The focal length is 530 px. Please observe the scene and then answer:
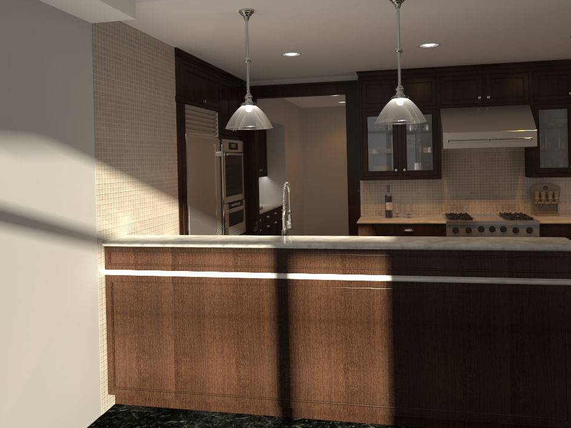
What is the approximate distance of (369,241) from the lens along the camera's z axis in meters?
3.20

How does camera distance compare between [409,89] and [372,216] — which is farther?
[372,216]

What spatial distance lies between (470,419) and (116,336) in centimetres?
221

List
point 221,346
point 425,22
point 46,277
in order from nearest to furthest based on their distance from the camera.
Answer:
point 46,277 < point 221,346 < point 425,22

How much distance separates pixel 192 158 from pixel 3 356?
2.58 m

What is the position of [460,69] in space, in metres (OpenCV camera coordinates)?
(1.93, -1.60, 5.70)

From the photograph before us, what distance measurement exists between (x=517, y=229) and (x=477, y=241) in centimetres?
263

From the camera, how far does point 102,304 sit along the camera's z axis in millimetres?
3482

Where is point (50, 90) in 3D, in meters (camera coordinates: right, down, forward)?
(-1.31, -0.68, 2.90)

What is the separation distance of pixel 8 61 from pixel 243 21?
1657 millimetres

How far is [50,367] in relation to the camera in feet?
9.85

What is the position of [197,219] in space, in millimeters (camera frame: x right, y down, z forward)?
(-829, 45, 5034)

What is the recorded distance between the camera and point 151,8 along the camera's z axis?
3316mm

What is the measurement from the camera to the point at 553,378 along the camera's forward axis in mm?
2981

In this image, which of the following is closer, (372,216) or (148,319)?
(148,319)

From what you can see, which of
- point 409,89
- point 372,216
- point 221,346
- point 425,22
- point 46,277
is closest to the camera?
point 46,277

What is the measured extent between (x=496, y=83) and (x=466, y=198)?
1.34 meters

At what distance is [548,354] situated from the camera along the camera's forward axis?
9.76 ft

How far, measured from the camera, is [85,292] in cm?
330

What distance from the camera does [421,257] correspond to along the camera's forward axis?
3.07 meters

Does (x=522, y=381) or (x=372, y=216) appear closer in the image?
(x=522, y=381)

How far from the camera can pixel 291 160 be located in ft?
29.6

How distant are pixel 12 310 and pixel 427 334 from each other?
222 cm
